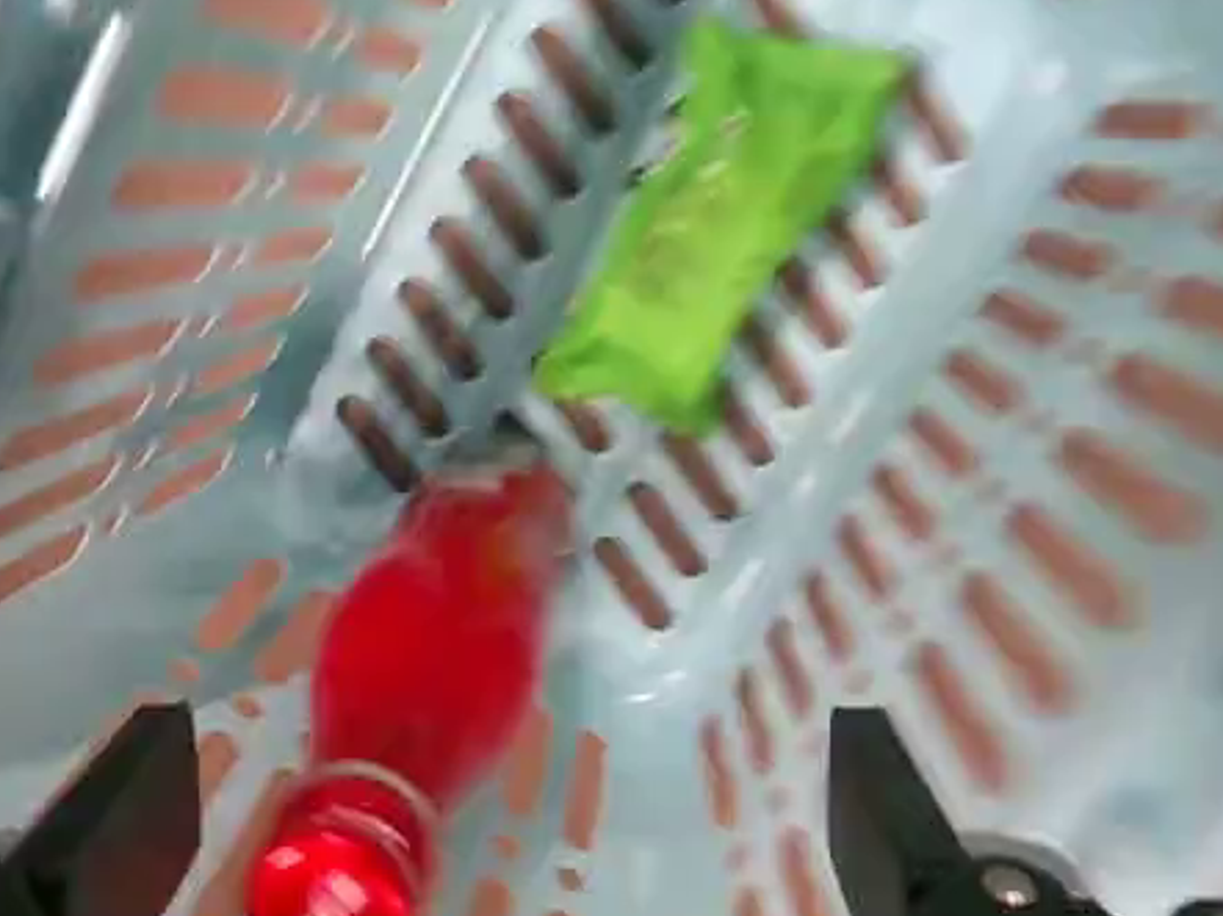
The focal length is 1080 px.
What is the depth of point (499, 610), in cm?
23.5
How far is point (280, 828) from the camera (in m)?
0.166
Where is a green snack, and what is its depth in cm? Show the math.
Location: (720, 214)
Endpoints: (635, 411), (809, 37)
Apparent size = √((809 - 635)² + (411 - 37)²) = 412 px
Physical size ≈ 11.6 cm
Depth = focal length × physical size / apparent size = 1080 × 11.6 / 412 = 30.4 cm
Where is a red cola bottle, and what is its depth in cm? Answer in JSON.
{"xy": [413, 648], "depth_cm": 21.3}
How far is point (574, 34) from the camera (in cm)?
31.9
